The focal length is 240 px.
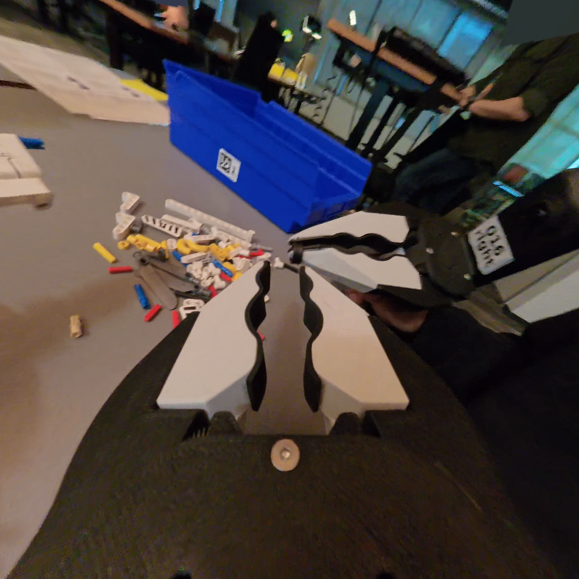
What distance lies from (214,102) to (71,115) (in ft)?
0.67

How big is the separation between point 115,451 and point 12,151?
0.466 feet

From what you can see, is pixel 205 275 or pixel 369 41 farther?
pixel 369 41

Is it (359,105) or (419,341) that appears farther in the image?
(359,105)

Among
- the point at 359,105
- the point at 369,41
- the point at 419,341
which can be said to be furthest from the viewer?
the point at 359,105

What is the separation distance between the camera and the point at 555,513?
15.8 cm

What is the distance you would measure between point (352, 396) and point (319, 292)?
5.1 cm

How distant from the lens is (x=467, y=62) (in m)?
4.51

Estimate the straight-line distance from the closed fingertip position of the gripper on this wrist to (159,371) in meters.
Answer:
0.10

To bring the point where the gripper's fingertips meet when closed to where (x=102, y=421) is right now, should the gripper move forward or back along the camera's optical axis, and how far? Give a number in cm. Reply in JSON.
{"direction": "back", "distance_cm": 9.3}

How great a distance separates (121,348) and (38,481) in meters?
0.07

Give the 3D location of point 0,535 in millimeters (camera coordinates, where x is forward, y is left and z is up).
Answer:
(94, 112, -95)

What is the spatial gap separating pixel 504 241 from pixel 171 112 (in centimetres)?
45.3

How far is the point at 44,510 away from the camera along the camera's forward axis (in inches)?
4.02

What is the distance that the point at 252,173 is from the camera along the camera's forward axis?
13.22 inches

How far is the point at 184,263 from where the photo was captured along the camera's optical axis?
221 mm

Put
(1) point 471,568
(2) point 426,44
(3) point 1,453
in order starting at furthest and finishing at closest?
(2) point 426,44
(3) point 1,453
(1) point 471,568

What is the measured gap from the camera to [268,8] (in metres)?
4.33

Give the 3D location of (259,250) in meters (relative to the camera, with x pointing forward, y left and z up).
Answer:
(0.288, 0.036, 0.047)

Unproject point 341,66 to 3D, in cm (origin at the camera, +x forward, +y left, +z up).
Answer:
(143.1, -30.5, 131.2)

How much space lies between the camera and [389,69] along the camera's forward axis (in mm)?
1191

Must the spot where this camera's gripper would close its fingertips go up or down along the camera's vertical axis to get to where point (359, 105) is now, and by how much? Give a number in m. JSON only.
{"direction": "up", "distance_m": 3.556}

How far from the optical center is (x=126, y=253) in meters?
0.21

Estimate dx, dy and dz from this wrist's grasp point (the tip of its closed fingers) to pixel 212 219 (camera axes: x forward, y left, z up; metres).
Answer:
(0.134, 0.091, 0.068)

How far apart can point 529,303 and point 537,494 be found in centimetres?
305.9

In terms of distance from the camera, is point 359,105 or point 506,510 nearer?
point 506,510

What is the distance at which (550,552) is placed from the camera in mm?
151
